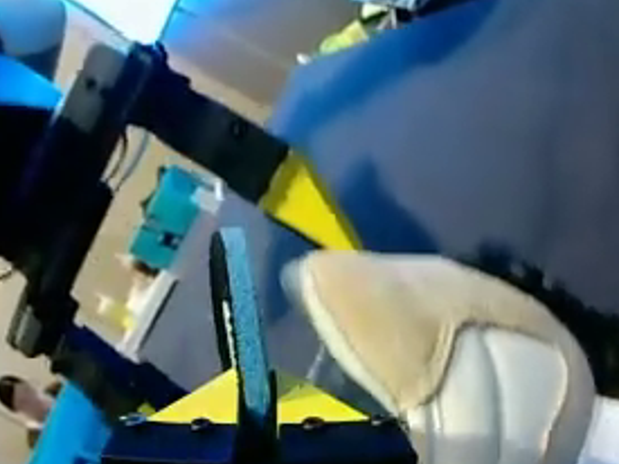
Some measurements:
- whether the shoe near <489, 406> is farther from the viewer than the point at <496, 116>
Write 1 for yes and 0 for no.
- 0
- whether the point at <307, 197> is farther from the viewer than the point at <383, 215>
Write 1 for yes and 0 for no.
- 0
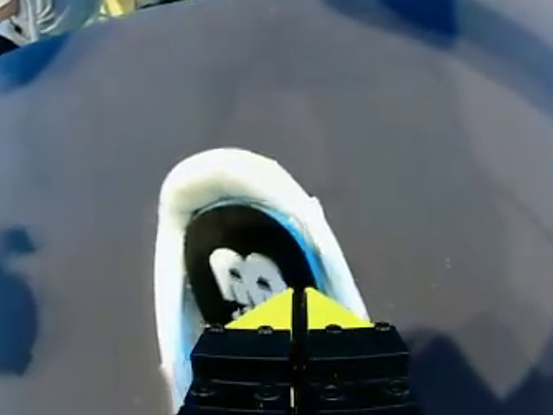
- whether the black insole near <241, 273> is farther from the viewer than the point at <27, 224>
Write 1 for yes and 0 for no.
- 0
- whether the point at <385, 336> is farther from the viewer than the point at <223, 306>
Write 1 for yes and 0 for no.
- 0
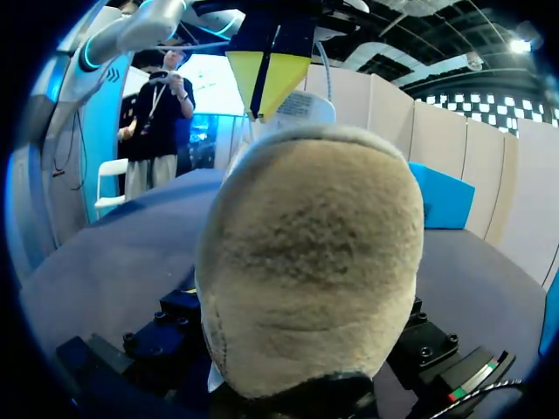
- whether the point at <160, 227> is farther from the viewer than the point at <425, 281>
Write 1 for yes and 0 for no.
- 1
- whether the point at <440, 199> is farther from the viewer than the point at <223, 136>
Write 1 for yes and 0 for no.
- 0
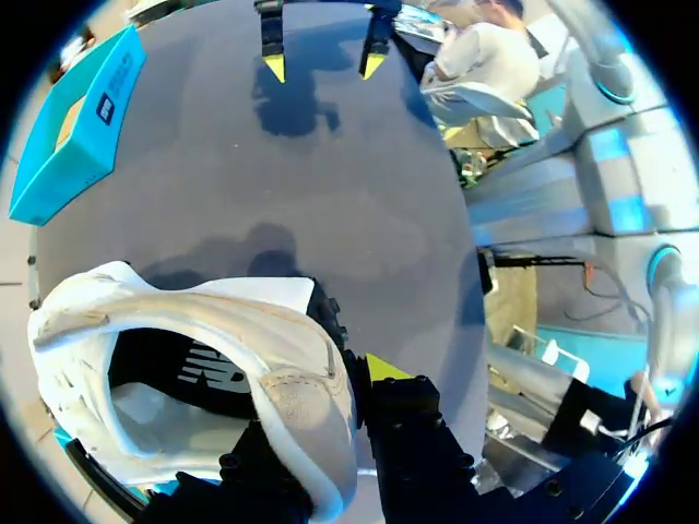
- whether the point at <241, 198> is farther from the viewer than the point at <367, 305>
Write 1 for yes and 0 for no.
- 0
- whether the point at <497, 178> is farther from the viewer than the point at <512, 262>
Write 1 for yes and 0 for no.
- 0
